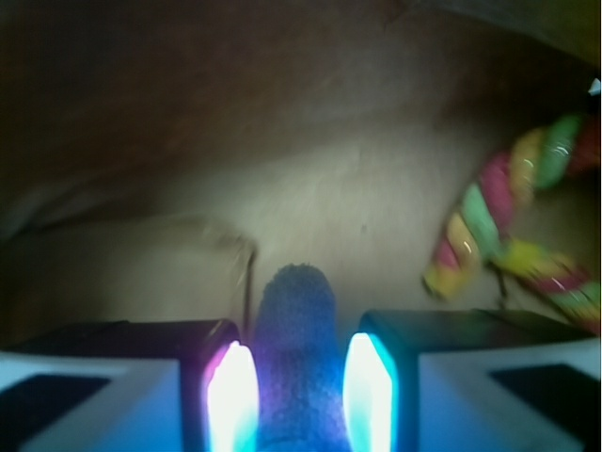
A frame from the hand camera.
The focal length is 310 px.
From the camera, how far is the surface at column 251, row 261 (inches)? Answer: roughly 5.6 in
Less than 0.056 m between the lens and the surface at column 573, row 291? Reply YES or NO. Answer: NO
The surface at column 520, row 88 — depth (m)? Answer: roughly 0.137 m
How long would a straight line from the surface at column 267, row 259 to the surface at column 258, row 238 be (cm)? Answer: roughly 1.0 cm
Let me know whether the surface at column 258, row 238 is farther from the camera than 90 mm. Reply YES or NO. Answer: YES
